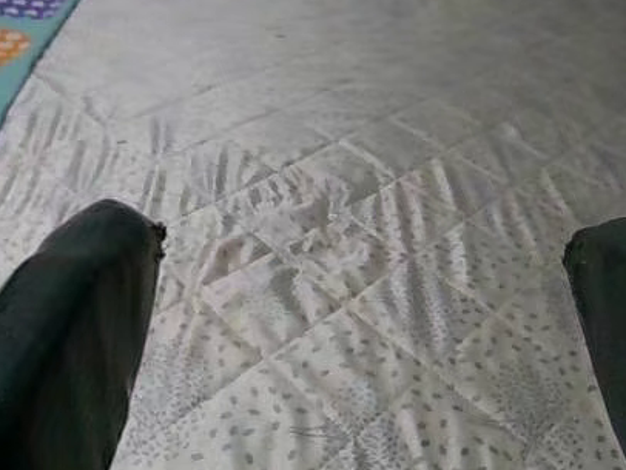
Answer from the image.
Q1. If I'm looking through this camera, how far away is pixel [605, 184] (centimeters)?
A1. Approximately 73.8 centimeters.

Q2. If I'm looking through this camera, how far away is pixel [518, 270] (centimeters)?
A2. Approximately 61.4 centimeters.

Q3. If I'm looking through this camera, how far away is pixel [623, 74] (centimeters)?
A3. Approximately 95.7 centimeters.

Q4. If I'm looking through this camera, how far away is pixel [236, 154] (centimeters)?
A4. Approximately 70.5 centimeters.

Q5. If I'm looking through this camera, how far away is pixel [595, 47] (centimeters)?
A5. Approximately 101.7 centimeters.

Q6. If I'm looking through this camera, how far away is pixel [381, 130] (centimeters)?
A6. Approximately 77.2 centimeters.

